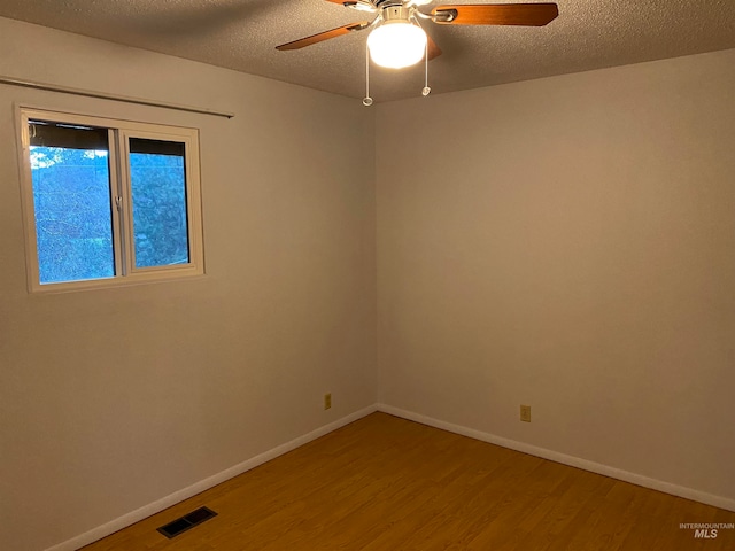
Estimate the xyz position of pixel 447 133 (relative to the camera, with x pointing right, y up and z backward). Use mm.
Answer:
(557, 990, -3730)

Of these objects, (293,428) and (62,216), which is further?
(293,428)

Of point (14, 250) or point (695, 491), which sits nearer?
point (14, 250)

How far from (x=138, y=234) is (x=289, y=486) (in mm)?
1683

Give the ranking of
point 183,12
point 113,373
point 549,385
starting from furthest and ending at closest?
point 549,385, point 113,373, point 183,12

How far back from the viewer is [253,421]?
339 centimetres

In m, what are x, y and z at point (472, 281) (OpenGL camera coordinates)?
(0.73, -0.04, -3.71)

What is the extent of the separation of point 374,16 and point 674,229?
6.55ft

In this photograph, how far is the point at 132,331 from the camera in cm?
275

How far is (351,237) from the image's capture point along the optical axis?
4004 millimetres

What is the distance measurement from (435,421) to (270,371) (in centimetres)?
135

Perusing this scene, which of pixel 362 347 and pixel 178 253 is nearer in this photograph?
pixel 178 253

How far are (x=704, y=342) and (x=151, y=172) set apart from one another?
3.09m

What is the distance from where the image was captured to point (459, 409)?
3881 millimetres

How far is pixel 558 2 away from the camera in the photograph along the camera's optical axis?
6.91 feet

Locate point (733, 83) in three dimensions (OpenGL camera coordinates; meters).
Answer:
(1.84, 0.97, -2.68)

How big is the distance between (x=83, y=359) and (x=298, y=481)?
143cm

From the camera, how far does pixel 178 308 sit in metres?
2.94

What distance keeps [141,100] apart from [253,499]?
2229 millimetres

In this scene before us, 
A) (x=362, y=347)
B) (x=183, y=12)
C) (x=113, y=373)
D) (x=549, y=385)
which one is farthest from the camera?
(x=362, y=347)

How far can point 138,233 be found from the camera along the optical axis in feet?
9.11

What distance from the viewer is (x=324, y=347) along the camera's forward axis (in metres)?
3.85

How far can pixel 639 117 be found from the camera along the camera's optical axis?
2.96 meters
